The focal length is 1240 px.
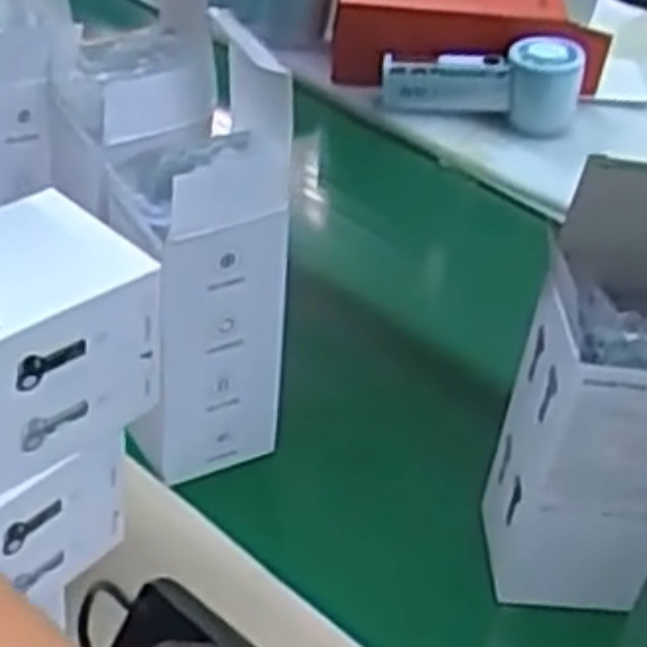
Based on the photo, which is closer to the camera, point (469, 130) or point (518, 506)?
point (518, 506)

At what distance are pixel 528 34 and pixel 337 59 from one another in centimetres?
15.9

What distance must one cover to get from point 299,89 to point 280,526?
1.203 feet

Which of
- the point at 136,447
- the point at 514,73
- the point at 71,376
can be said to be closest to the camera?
the point at 71,376

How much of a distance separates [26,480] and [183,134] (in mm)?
248

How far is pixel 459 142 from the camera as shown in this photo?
1.041 m

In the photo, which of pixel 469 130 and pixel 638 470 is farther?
pixel 469 130

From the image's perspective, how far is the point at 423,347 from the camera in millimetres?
885

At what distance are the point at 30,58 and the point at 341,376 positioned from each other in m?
0.326

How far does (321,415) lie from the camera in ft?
2.974

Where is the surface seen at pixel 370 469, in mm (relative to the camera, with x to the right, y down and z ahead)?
(35, 108, 914)

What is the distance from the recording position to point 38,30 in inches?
27.08

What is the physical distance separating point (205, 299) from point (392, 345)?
274 millimetres

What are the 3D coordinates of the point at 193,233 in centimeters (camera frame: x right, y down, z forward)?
(-6.2, -4.3, 59.6)

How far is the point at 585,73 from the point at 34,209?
64.0 centimetres

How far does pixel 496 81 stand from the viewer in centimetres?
103.0

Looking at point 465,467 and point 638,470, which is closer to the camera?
point 638,470

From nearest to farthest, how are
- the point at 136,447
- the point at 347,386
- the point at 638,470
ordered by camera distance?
the point at 638,470
the point at 136,447
the point at 347,386

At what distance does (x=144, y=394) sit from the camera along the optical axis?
0.497 metres

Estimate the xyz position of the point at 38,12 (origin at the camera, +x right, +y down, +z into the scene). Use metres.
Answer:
(-0.156, -0.169, 0.688)

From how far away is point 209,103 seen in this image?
64.9 centimetres

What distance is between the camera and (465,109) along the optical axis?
1039 mm

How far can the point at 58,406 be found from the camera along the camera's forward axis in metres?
0.463
